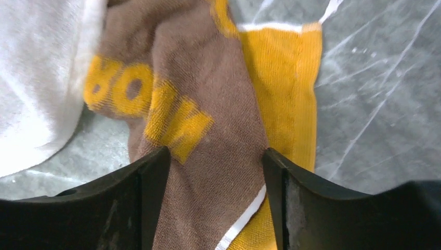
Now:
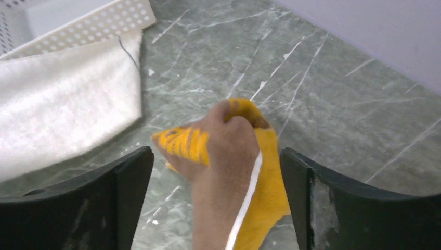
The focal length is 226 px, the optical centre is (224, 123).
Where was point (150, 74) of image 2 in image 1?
out of view
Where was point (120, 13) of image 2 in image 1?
out of view
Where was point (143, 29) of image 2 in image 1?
out of view
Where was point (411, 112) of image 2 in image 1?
out of view
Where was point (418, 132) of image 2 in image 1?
out of view
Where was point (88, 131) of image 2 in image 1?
out of view
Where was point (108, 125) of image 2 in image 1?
out of view
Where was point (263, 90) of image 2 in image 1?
[333, 21]
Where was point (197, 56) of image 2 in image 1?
out of view
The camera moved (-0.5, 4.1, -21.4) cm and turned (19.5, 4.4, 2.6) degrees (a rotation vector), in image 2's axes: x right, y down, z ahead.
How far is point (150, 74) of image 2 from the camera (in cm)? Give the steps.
Match in image 1: out of view, so can't triangulate
Depth ≈ 41.8 cm
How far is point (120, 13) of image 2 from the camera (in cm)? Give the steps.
Match in image 1: out of view, so can't triangulate
Depth ≈ 39.4 cm
